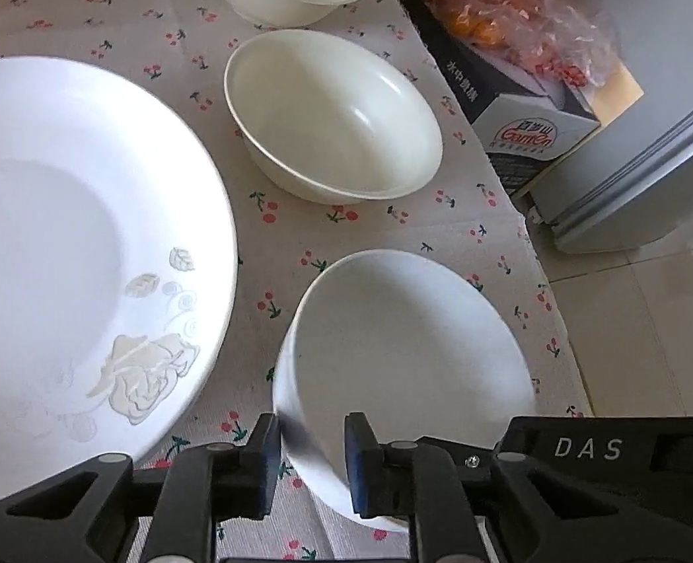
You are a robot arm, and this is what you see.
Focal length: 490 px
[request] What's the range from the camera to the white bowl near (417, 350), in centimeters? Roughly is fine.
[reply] about 19 cm
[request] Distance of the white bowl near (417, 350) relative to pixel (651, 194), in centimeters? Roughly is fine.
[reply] about 69 cm
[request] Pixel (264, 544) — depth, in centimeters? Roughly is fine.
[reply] about 17 cm
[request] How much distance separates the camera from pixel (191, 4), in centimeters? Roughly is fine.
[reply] about 28 cm
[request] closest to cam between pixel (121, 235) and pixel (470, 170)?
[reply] pixel (121, 235)
